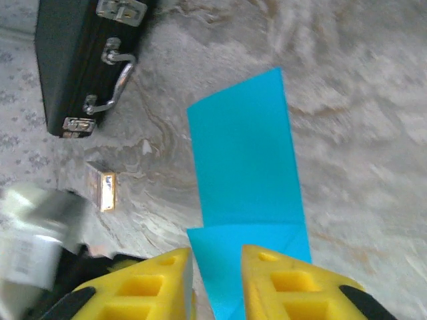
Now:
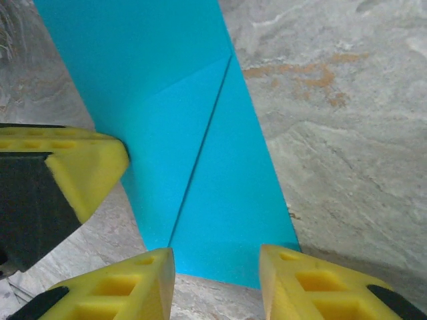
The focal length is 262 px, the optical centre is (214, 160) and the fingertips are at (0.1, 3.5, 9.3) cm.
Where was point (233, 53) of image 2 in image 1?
[304, 224]
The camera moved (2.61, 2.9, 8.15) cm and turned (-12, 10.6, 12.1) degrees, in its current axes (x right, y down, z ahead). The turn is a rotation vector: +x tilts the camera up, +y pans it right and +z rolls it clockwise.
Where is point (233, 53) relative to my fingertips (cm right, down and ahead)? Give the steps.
Same point in image 1: (304, 224)
Lens distortion: small
With the camera's turn undone = (304, 224) rotated by (12, -10.6, -12.1) degrees = (256, 153)
Shift in y = 153 − 53 = 100 px
Pixels from centre = 153 − 160 = -7 px
Depth = (focal length × move down − pixels from centre × move ahead) / shift = (262 × 2.9 − (-7) × 8.15) / 100 = (759.8 − (-57.05)) / 100 = 816.85 / 100 = 8.2 cm
Right of the camera = (x − centre x) × depth / focal length = (233 − 214) × 8.2 / 262 = 0.6 cm
Down from the camera = (y − centre y) × depth / focal length = (53 − 160) × 8.2 / 262 = -3.3 cm
Offset = (right, down, depth) − fingertips = (0.6, -3.3, 8.2) − (0.1, 3.5, 9.3) = (0.5, -6.8, -1.1) cm
If I closed now, would that point be between the fingertips? no
